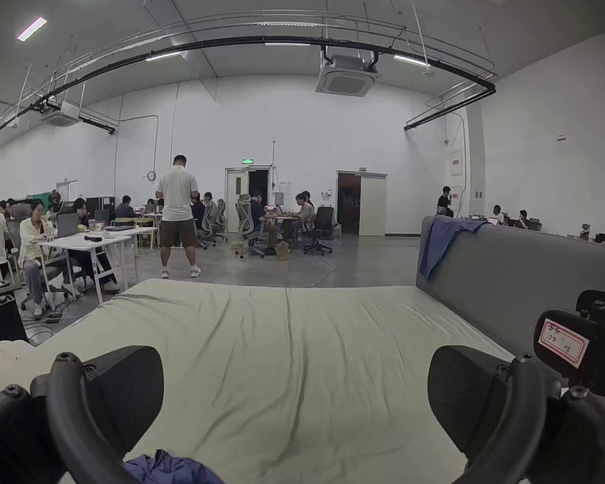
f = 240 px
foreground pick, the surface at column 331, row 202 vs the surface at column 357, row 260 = the surface at column 357, row 260
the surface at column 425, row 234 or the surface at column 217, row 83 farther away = the surface at column 217, row 83
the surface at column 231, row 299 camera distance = 1.31 meters
